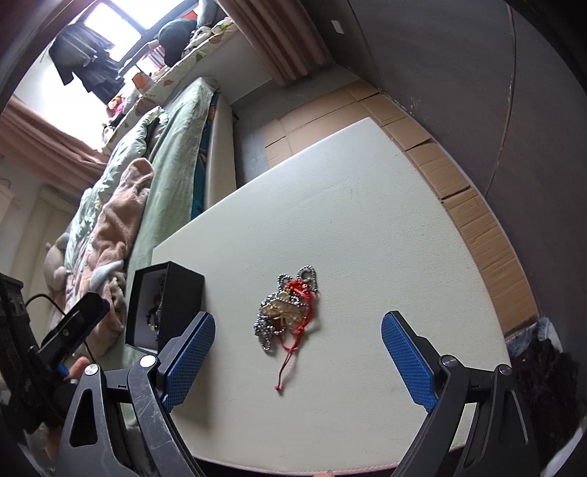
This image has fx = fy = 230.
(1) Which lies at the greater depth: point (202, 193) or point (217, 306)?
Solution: Point (202, 193)
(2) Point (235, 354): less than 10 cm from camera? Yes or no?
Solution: No
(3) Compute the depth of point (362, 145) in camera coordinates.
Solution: 23.3 cm
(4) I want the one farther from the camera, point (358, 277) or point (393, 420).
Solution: Point (358, 277)
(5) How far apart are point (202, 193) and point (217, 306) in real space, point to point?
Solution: 53.2 cm
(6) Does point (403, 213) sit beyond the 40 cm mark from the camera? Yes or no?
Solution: No
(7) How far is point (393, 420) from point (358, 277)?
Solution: 12.5 cm
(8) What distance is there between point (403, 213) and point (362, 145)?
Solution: 10.4 cm
